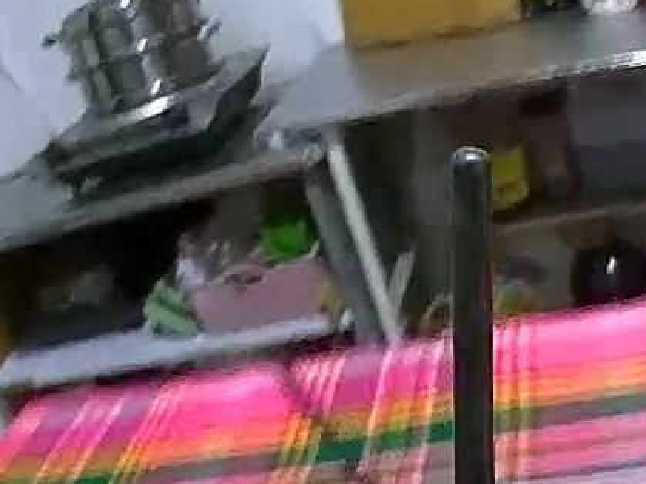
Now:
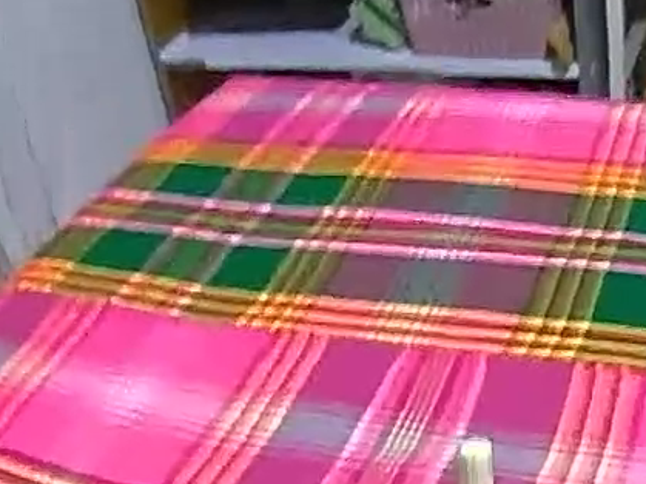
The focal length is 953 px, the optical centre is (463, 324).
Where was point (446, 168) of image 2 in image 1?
[183, 448]
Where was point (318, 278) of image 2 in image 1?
out of view
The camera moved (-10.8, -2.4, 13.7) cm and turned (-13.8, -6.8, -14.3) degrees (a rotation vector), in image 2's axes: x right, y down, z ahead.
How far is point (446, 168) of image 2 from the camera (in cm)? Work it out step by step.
In image 1: (183, 448)
Lens distortion: too large to triangulate
Depth by eye ≈ 53.7 cm
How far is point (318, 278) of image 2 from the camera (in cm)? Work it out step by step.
In image 1: out of view, so can't triangulate
Depth by eye ≈ 46.8 cm
